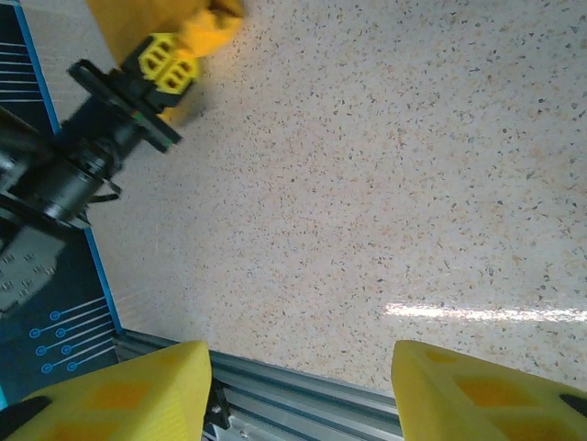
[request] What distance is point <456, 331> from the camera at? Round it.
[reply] Looks like 24 centimeters.
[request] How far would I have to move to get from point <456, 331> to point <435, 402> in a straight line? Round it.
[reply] Looks like 20 centimeters.
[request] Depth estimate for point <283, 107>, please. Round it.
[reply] I'd estimate 30 centimeters.
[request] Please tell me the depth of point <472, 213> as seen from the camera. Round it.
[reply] Somewhere near 22 centimeters.
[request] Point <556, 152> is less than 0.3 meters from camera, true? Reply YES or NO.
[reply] YES.
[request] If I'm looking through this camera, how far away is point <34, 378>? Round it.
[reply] Somewhere near 69 centimeters.
